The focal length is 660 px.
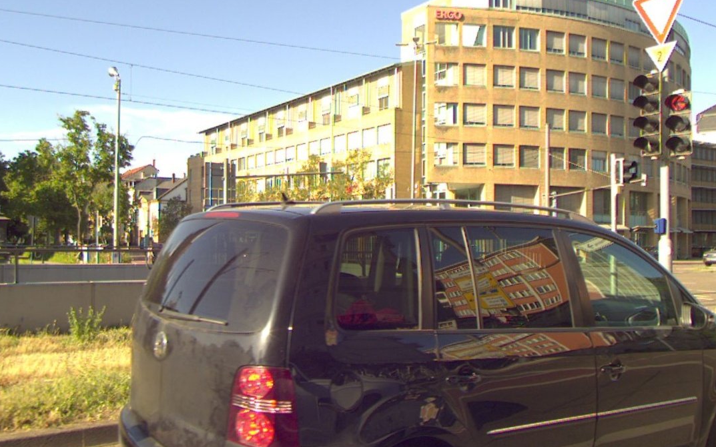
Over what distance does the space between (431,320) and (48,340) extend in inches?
241

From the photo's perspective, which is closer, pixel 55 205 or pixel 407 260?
pixel 407 260

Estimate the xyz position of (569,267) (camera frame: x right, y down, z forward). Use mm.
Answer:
(1038, 213, 3456)

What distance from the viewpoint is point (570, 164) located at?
65.9 meters

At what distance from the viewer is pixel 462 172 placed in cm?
6155

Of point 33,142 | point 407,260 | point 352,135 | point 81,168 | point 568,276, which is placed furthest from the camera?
point 352,135

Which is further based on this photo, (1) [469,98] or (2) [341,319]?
(1) [469,98]

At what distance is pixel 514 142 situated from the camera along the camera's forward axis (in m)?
63.2

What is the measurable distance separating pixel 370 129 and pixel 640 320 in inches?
2780

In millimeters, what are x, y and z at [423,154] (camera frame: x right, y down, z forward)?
(5772, -5938, 60816)

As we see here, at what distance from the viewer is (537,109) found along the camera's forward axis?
64.3m

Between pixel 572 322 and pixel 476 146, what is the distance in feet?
197

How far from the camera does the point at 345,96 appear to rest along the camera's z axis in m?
78.6

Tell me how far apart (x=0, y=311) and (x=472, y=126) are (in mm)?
56664

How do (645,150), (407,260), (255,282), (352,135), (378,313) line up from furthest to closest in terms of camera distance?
1. (352,135)
2. (645,150)
3. (378,313)
4. (407,260)
5. (255,282)

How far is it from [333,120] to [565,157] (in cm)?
2662

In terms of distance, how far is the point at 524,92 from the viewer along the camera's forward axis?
209 feet

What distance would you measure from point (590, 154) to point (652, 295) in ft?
221

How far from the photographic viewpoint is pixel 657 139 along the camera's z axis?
9636mm

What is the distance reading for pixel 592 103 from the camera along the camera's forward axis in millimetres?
67538

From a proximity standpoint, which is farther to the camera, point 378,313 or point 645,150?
point 645,150

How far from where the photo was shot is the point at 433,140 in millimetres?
71245

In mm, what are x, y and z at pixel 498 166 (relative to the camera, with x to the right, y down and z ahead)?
(12689, -5021, 62619)
